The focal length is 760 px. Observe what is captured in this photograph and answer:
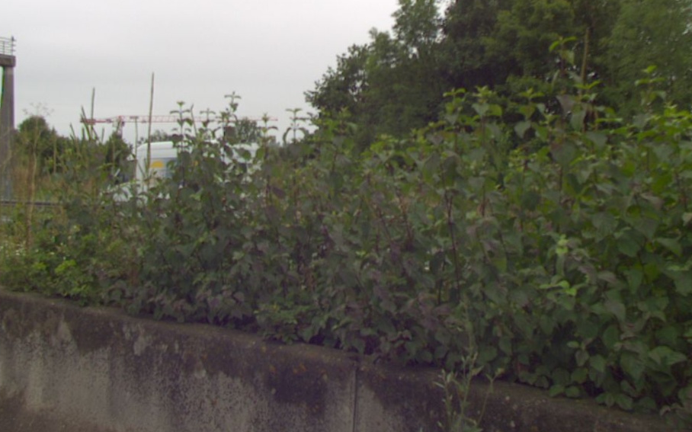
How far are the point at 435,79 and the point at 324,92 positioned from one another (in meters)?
9.12

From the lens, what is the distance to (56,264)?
19.1 feet

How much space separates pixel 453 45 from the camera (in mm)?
35575

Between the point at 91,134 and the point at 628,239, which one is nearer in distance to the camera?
the point at 628,239

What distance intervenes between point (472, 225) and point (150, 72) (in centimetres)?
192

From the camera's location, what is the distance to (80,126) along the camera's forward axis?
481 cm

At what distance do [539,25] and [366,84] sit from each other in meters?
12.8

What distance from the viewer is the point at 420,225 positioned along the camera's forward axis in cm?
284

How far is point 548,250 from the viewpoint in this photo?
385 cm

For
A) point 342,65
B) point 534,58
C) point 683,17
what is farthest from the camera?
point 342,65

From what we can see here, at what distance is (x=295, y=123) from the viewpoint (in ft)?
10.2

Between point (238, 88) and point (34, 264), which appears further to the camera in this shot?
point (34, 264)

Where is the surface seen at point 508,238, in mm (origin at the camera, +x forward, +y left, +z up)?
(3127, -641, -80)

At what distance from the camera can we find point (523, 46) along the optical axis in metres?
31.1

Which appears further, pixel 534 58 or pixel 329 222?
pixel 534 58

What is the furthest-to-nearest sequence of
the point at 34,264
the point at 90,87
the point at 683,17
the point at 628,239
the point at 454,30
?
the point at 454,30
the point at 683,17
the point at 34,264
the point at 90,87
the point at 628,239

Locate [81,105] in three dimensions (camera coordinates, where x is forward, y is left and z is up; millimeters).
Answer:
(4483, 1612, 654)

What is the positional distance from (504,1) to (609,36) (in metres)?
5.63

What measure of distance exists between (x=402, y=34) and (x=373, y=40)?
207 centimetres

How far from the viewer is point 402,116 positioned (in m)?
37.4

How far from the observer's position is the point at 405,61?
35.6 metres

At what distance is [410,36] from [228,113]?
33099 millimetres

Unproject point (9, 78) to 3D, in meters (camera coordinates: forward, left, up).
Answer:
(42.61, 19.76, 7.87)
